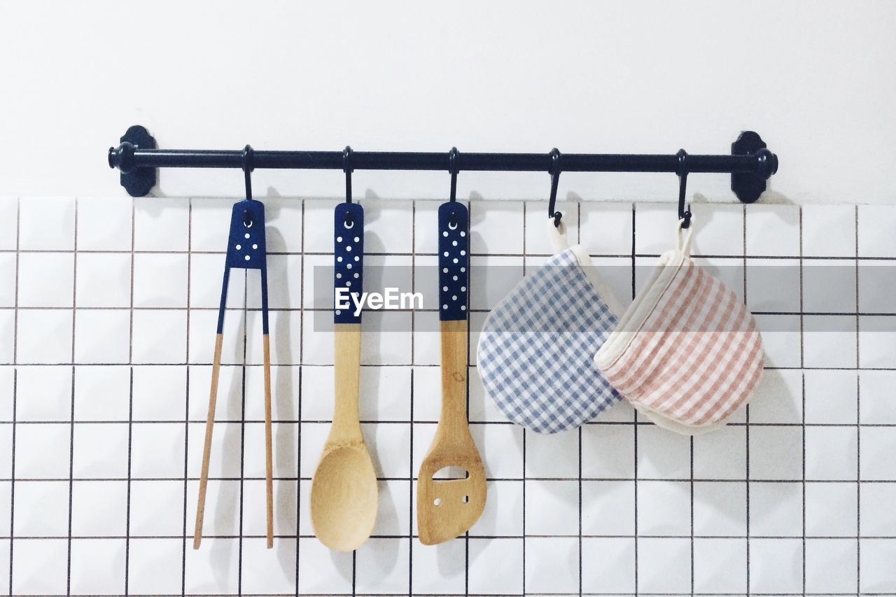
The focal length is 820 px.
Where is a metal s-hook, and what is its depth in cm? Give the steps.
Pixel: (248, 180)
Edge pixels: (247, 227), (248, 144)
Size in the image = sqrt((248 - 247)^2 + (227 - 144)^2) = 83 px
Physical size: about 7.0 cm
Distance = focal length * physical size / size in the image = 820 * 7.0 / 83 = 69.2 cm
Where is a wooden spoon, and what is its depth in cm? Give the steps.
Pixel: (346, 437)
Edge pixels: (343, 551), (351, 204)
Size in the image = sqrt((351 - 343)^2 + (551 - 204)^2) = 347 px
Physical size: about 30.2 cm
Distance = focal length * physical size / size in the image = 820 * 30.2 / 347 = 71.4 cm
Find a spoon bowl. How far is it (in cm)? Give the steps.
Pixel: (344, 497)
Edge pixels: (341, 551), (348, 446)
Size in the image = sqrt((348 - 341)^2 + (551 - 446)^2) = 105 px
Physical size: about 9.2 cm
Distance = focal length * physical size / size in the image = 820 * 9.2 / 105 = 71.8 cm
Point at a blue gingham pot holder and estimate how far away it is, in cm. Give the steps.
Pixel: (550, 345)
Edge pixels: (534, 430), (561, 230)
Size in the image = sqrt((561 - 534)^2 + (430 - 230)^2) = 202 px
Physical size: about 17.2 cm
Distance = focal length * physical size / size in the image = 820 * 17.2 / 202 = 69.8 cm
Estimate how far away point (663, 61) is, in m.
0.742
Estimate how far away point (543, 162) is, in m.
0.704
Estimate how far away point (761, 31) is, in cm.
74.5
